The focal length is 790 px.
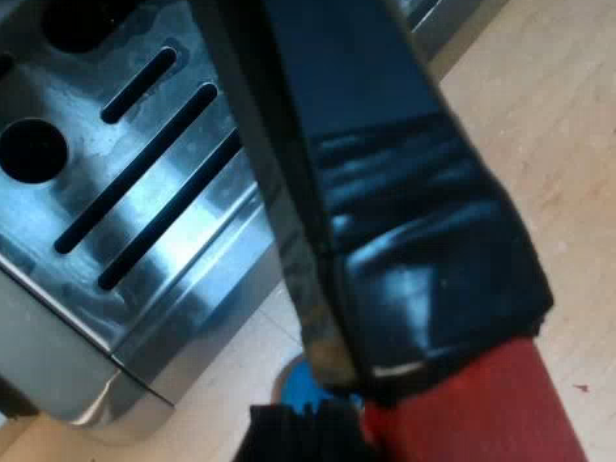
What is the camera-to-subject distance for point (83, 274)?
21.8cm

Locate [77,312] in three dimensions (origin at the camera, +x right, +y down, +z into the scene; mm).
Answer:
(-63, 22, 215)

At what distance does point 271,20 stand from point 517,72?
231mm

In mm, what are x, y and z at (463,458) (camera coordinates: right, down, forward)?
(18, 27, 93)

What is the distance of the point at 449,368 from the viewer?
3.75 inches

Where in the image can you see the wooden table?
(608, 145)

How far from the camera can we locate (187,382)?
0.811 ft

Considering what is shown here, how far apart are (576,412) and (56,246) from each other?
19.7 centimetres

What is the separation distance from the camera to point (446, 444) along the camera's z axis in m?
0.093

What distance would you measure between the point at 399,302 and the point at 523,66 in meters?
0.248

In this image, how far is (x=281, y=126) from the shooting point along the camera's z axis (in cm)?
10.7

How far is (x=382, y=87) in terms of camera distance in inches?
4.31

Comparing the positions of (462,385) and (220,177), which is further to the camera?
(220,177)

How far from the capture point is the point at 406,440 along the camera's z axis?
0.092 meters

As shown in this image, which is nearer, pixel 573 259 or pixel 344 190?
pixel 344 190

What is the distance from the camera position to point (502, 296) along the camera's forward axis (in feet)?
0.328

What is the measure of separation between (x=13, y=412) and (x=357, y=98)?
16.1cm

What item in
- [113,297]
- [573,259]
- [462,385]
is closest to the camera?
[462,385]
